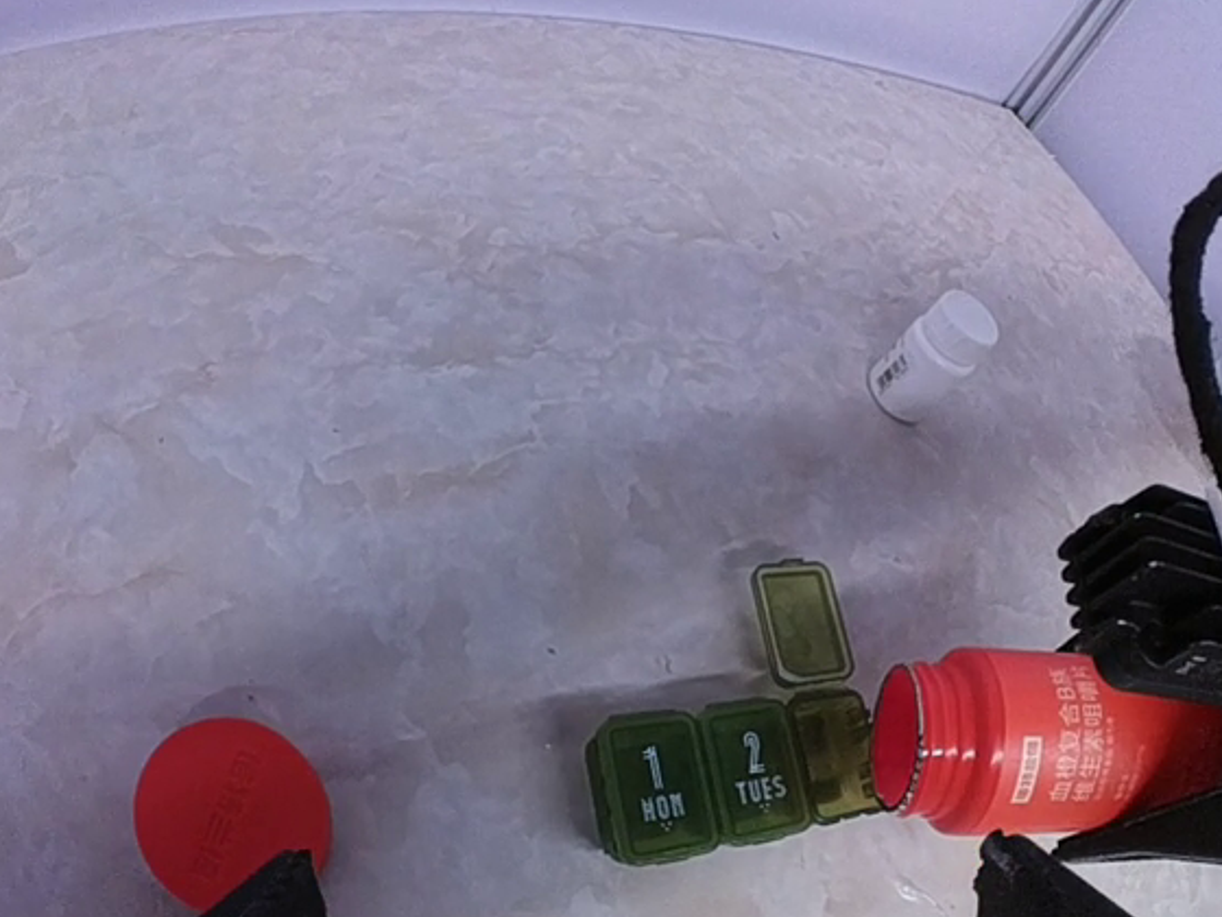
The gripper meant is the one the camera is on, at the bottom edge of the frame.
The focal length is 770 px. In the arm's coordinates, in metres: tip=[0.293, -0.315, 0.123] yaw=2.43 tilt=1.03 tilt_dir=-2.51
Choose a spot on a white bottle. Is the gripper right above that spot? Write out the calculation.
White bottle: pixel (952, 337)
Spot straight below the gripper: (506, 910)
Gap right in the picture ≈ 0.154 m
Gap up in the picture ≈ 0.201 m
Picture right, in the arm's axes = (cos(yaw), sin(yaw)) = (cos(2.43), sin(2.43)) = (-0.757, 0.653)
Picture up, in the arm's axes = (-sin(yaw), cos(yaw)) = (-0.653, -0.757)
Move = gap right * picture right + gap up * picture up = 0.154 * (-0.757, 0.653) + 0.201 * (-0.653, -0.757) = (-0.248, -0.052) m
Target = tip + move = (0.293, -0.315) + (-0.248, -0.052) = (0.045, -0.367) m
Length of the move = sqrt((-0.248)^2 + (-0.052)^2) = 0.253 m
Lined up (within 0.02 m)? 0.253 >= 0.02, so no
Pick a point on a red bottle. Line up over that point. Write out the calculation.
Red bottle: pixel (991, 741)
Spot straight below the gripper: (506, 910)
Gap right in the picture ≈ 0.100 m
Gap up in the picture ≈ 0.032 m
Picture right, in the arm's axes = (cos(yaw), sin(yaw)) = (cos(2.43), sin(2.43)) = (-0.757, 0.653)
Picture up, in the arm's axes = (-sin(yaw), cos(yaw)) = (-0.653, -0.757)
Move = gap right * picture right + gap up * picture up = 0.100 * (-0.757, 0.653) + 0.032 * (-0.653, -0.757) = (-0.097, 0.041) m
Target = tip + move = (0.293, -0.315) + (-0.097, 0.041) = (0.196, -0.274) m
Length of the move = sqrt((-0.097)^2 + 0.041^2) = 0.105 m
Lined up to begin with (within 0.02 m)? 0.105 >= 0.02, so no
